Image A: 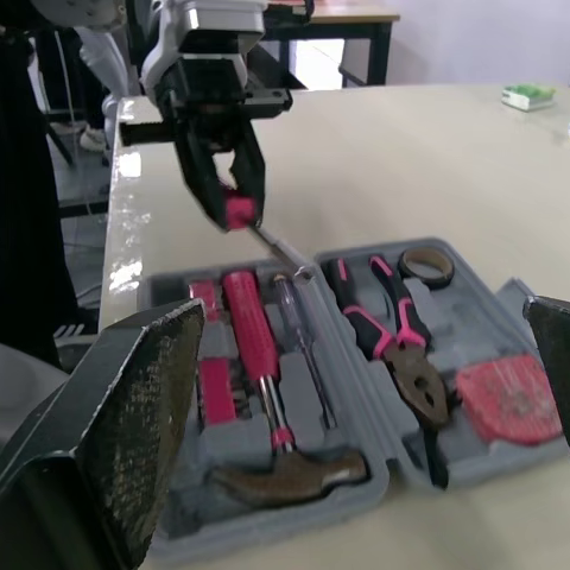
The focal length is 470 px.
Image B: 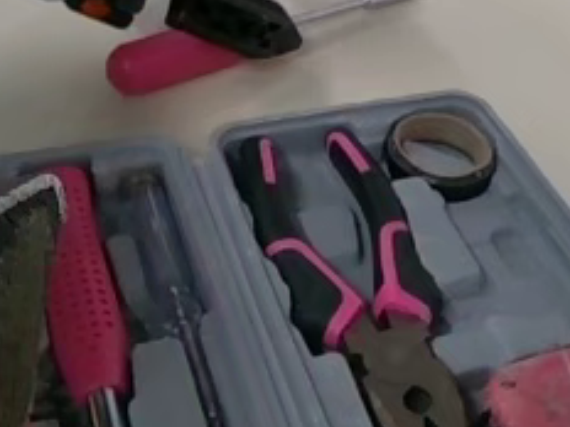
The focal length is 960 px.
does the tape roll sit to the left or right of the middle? Right
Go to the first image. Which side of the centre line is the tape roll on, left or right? Right
